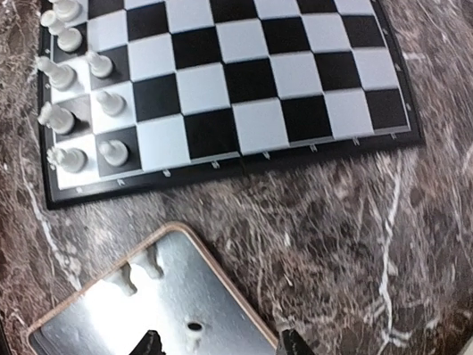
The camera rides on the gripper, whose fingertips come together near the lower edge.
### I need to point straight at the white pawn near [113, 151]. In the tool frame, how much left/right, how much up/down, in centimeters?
left by 6.6 centimeters and up by 3.1 centimeters

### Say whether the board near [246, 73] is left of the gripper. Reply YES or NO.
NO

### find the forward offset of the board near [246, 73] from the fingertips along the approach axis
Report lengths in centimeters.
approx. 14.7 centimeters

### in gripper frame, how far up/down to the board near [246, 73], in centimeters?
up by 7.4 centimeters

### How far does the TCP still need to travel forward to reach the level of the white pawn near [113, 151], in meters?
approx. 0.112 meters

